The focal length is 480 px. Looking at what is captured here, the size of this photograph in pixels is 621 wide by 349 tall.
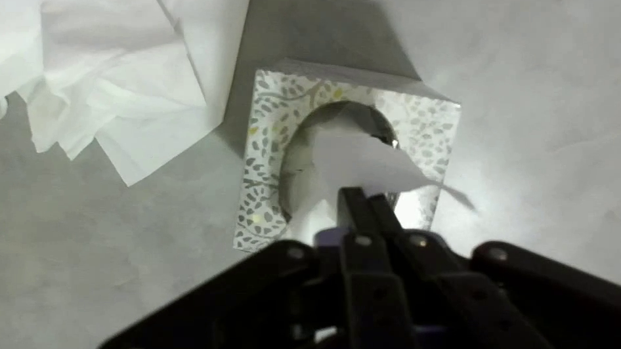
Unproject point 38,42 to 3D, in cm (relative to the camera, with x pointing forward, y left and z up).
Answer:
(38.0, 22.3, 10.8)

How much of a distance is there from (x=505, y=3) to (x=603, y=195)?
17.7cm

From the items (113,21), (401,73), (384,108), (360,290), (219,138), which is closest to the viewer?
(360,290)

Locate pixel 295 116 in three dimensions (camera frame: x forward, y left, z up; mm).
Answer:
(275, 9, 33)

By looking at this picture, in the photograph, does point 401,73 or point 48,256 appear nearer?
point 401,73

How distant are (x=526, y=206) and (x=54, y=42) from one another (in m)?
0.39

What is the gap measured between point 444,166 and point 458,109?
34mm

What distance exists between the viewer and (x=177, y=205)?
44.4cm

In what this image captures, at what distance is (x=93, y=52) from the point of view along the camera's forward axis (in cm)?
32.5

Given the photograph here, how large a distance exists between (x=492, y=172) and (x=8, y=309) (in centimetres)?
49.9

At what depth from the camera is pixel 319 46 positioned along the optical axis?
0.39 meters

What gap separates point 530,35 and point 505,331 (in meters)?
0.34

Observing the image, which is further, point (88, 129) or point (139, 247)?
point (139, 247)

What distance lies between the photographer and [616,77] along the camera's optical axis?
38.3 centimetres

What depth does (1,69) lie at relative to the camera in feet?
1.23

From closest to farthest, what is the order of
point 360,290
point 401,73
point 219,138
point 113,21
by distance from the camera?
point 360,290, point 113,21, point 401,73, point 219,138

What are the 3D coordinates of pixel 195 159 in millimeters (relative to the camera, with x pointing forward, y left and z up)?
(429, 104, 13)

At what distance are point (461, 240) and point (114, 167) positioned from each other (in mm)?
320

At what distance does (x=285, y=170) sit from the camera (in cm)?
28.1

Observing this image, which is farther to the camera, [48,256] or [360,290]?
[48,256]

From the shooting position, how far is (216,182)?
1.424ft

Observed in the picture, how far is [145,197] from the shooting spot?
1.457 ft

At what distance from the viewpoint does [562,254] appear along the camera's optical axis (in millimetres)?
429
